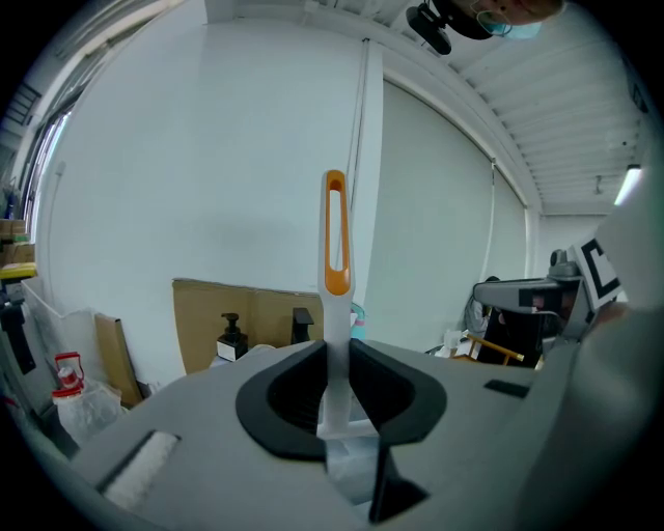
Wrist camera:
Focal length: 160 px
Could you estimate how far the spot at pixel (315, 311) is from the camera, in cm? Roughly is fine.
52 centimeters

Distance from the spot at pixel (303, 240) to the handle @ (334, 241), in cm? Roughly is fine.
11 centimeters

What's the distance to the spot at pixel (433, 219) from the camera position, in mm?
902 millimeters

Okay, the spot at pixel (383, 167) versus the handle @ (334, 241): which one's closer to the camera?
the handle @ (334, 241)

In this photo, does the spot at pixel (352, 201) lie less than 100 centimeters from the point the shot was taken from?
yes

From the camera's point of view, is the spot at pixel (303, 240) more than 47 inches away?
no

